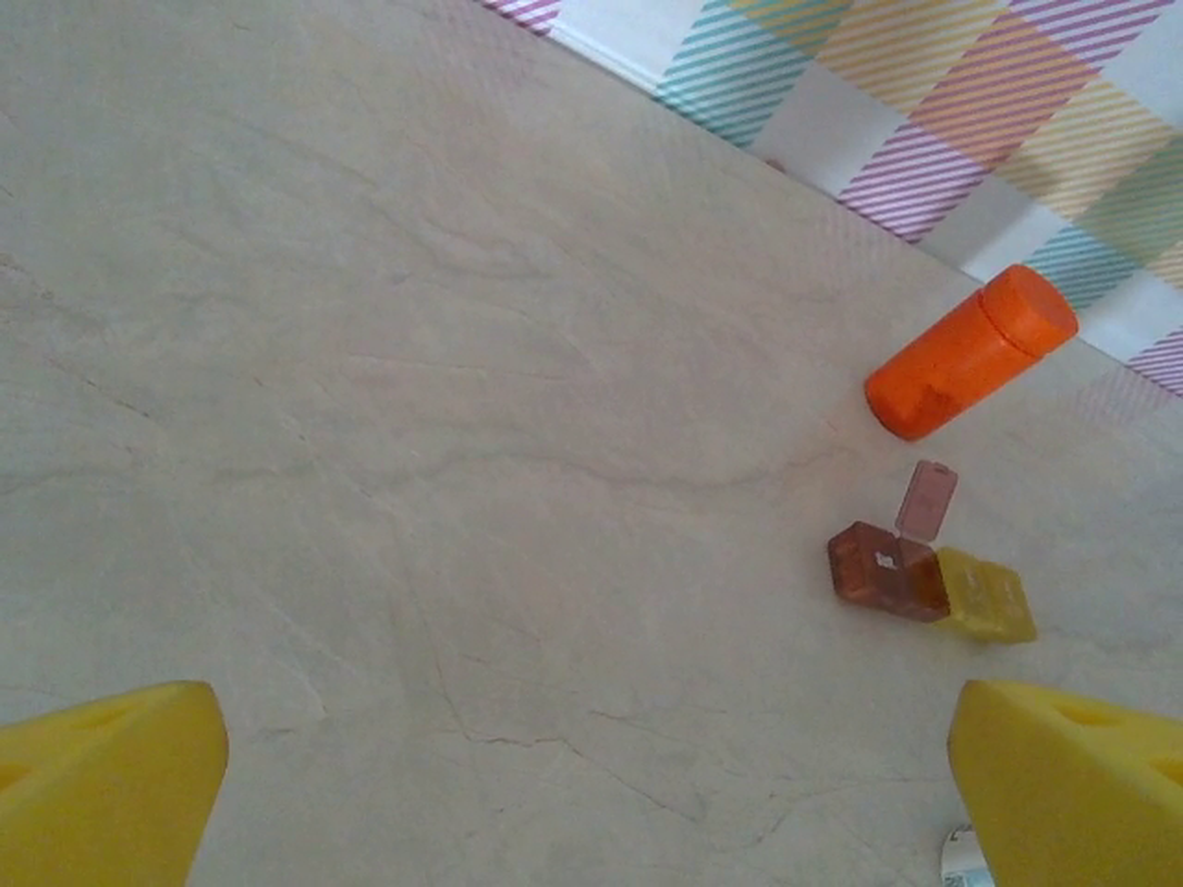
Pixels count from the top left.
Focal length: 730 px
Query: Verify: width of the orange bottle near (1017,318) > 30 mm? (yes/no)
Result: yes
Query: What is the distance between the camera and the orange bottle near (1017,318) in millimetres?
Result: 380 mm
